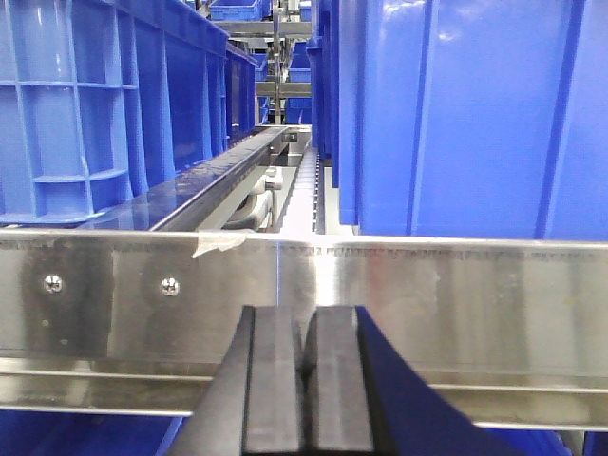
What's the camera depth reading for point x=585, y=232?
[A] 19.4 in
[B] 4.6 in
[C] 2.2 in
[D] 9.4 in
[D]
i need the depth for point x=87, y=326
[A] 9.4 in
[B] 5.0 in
[A]
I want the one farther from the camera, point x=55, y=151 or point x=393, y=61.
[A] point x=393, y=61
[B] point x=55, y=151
[B]
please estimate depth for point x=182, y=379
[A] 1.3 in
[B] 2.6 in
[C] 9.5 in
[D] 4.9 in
[C]
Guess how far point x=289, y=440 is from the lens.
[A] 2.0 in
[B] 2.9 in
[B]
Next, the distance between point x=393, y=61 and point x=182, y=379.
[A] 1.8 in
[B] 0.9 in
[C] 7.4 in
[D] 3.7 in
[C]
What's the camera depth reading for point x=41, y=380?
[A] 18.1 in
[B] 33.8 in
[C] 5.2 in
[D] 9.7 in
[D]
